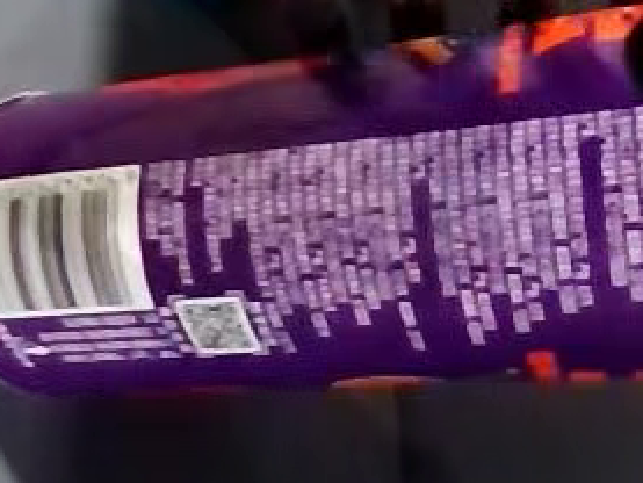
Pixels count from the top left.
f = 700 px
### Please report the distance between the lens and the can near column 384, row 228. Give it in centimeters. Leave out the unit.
11.4

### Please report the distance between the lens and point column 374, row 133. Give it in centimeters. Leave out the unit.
11.6

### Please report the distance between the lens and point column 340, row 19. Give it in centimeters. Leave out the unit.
15.1

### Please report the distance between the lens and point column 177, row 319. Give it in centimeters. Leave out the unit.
13.0

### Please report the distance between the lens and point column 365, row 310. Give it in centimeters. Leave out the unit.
11.5

